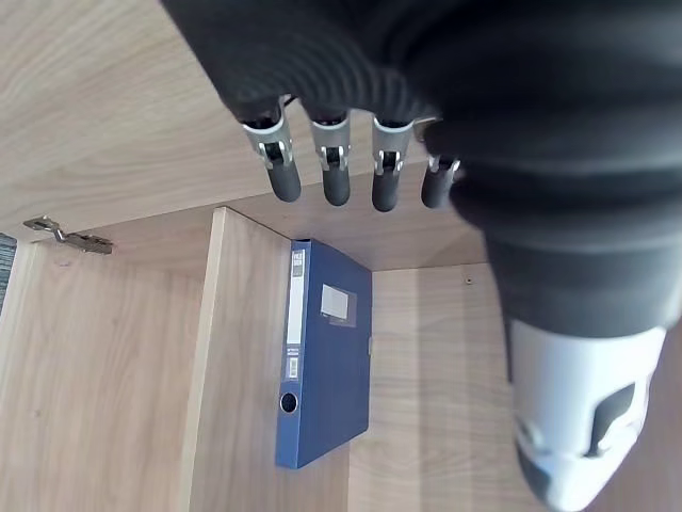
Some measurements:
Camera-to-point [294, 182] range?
The z-distance from the camera to point [294, 182] is 16.2 cm.

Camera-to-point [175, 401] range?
The z-distance from the camera to point [175, 401] is 59.5 cm.

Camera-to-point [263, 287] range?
The z-distance from the camera to point [263, 287] is 33.9 cm.

